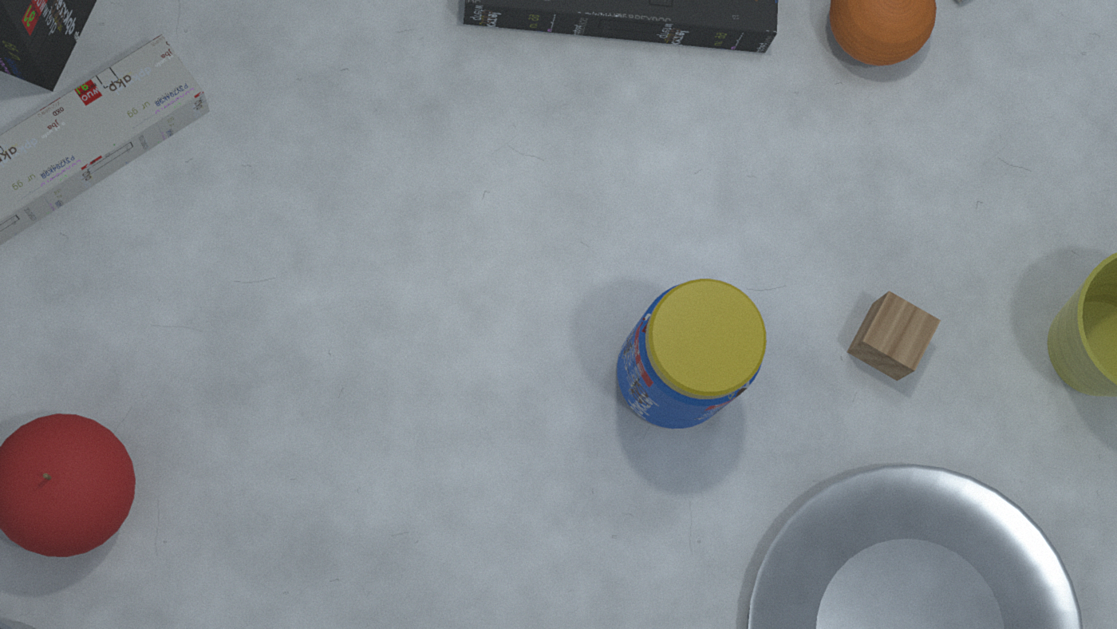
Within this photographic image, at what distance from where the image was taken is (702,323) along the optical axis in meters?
0.913

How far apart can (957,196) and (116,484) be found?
54.2 cm

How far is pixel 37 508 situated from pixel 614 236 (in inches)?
14.72

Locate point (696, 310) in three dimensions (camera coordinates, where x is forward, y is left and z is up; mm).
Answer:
(914, -75, 2)

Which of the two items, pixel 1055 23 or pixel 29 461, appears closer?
pixel 29 461

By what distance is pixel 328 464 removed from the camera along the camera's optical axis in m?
0.990

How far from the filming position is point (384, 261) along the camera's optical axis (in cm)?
101.9

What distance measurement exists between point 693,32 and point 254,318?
0.322 meters

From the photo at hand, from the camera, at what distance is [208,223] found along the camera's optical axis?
101.3 centimetres

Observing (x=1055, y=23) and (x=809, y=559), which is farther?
(x=1055, y=23)

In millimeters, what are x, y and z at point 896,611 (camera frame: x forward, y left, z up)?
(1002, -201, -177)

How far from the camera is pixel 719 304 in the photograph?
0.916 m

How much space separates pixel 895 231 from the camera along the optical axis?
1.056 m

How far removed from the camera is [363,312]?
3.318ft

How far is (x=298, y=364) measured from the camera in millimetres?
1001

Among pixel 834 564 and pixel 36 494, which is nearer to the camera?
pixel 36 494
